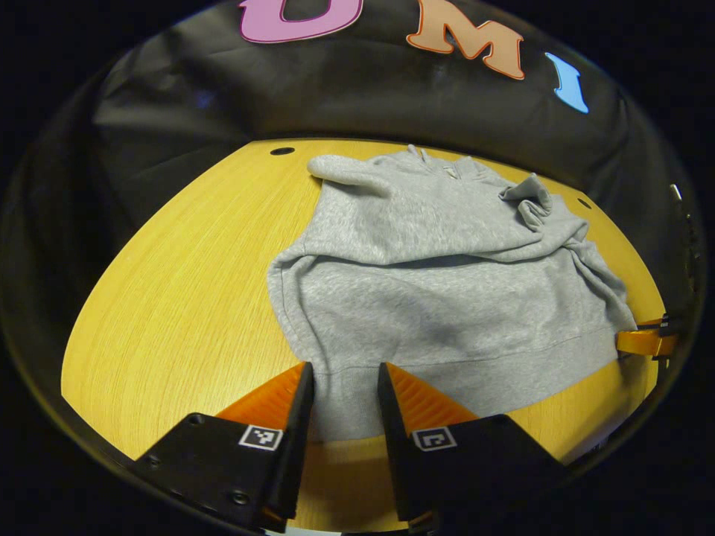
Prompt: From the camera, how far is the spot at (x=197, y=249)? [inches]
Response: approximately 8.6 inches

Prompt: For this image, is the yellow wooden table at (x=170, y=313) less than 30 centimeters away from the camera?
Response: yes

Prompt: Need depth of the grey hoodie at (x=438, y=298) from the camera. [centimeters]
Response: approximately 17.6 centimeters

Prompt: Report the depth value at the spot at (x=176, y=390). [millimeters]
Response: approximately 114 millimeters

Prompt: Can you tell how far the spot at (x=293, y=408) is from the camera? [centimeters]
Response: approximately 8.6 centimeters

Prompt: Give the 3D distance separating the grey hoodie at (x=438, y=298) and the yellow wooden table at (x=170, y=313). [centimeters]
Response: approximately 22.9 centimeters

